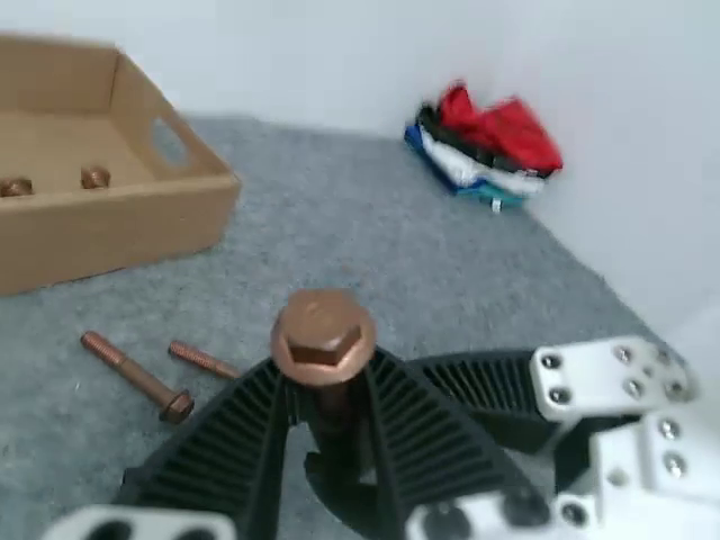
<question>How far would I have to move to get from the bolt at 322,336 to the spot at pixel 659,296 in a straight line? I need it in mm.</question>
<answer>671 millimeters</answer>
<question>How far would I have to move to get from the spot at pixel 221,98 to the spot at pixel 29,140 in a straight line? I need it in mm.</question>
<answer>212 millimeters</answer>
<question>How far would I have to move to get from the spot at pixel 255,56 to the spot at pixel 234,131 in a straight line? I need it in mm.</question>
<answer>80 millimeters</answer>
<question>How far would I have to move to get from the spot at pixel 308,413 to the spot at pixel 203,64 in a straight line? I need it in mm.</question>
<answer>483 millimeters</answer>
